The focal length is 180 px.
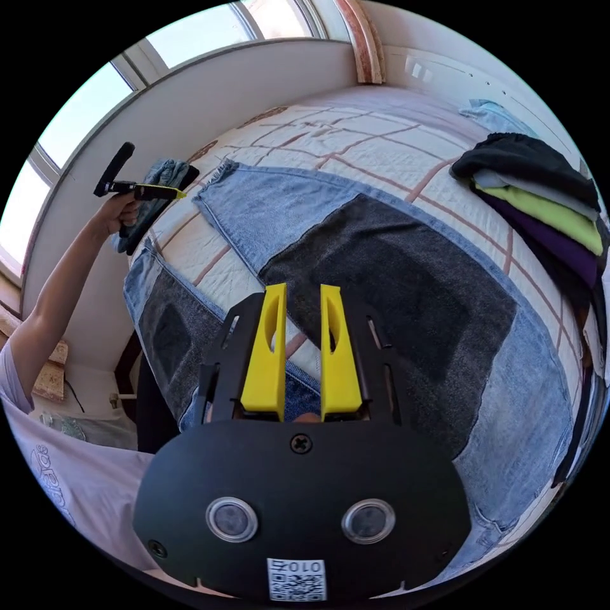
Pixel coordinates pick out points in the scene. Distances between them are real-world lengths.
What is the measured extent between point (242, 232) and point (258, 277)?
0.101m

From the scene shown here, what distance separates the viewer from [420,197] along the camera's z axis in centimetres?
21.0

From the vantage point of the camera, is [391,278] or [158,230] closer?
[391,278]

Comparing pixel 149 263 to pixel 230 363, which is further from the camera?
pixel 149 263

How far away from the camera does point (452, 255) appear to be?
0.550 ft

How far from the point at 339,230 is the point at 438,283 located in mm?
135

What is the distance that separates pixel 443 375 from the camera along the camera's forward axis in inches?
5.36

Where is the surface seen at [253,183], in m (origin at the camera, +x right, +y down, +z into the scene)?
(-0.107, -0.263, 0.301)

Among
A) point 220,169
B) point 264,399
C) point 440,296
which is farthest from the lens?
point 220,169

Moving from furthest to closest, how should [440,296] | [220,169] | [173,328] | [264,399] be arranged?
[220,169] → [173,328] → [440,296] → [264,399]

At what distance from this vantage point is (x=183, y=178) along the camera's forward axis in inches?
15.46

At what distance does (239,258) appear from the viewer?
0.239 m

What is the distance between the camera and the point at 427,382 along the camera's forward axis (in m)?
0.139

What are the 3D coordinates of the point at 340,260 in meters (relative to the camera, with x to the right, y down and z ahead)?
(0.040, -0.059, 0.199)

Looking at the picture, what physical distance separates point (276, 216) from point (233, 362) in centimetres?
24.6

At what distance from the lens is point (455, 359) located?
0.451 ft

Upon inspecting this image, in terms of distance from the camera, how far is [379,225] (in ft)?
0.660

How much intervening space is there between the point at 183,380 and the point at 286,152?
19.69 inches

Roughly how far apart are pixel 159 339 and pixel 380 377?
327 millimetres

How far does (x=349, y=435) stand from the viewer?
4.7 cm

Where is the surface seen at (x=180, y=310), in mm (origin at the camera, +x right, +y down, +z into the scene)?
(-189, -2, 229)

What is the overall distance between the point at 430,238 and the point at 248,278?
242 mm

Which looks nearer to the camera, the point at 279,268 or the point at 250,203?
the point at 279,268
